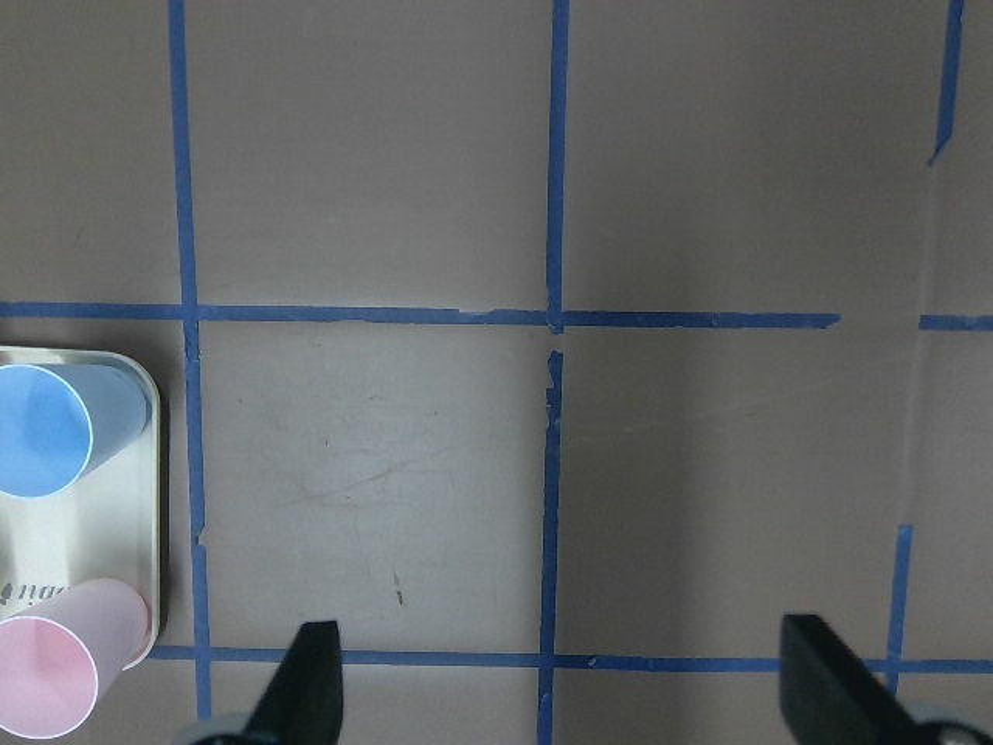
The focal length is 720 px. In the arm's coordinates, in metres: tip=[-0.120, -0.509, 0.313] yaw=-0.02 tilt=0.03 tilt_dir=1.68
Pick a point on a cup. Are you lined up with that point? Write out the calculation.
Cup: pixel (39, 689)
Spot straight below the gripper: (525, 419)
Gap right in the picture ≈ -0.307 m
Gap up in the picture ≈ -0.156 m
Picture right, in the arm's axes = (cos(yaw), sin(yaw)) = (cos(-0.02), sin(-0.02)) = (1.000, -0.020)
Picture up, in the arm's axes = (-sin(yaw), cos(yaw)) = (0.020, 1.000)
Move = gap right * picture right + gap up * picture up = -0.307 * (1.000, -0.020) + (-0.156) * (0.020, 1.000) = (-0.310, -0.150) m
Target = tip + move = (-0.120, -0.509) + (-0.310, -0.150) = (-0.430, -0.659) m
Distance to move = sqrt((-0.310)^2 + (-0.150)^2) = 0.344 m
Lined up (within 0.02 m)? 0.344 >= 0.02, so no
